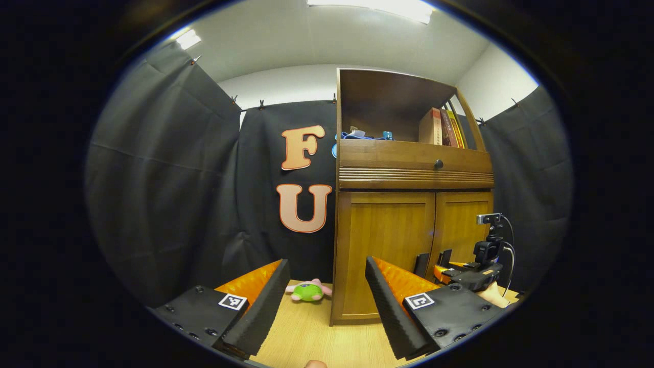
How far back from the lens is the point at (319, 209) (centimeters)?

~89.8 cm

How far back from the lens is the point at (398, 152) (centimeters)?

~41.8 cm

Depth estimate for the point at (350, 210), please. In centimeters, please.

~40.8 cm

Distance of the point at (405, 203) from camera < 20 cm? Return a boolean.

false

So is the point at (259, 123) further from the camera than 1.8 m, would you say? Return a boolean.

false

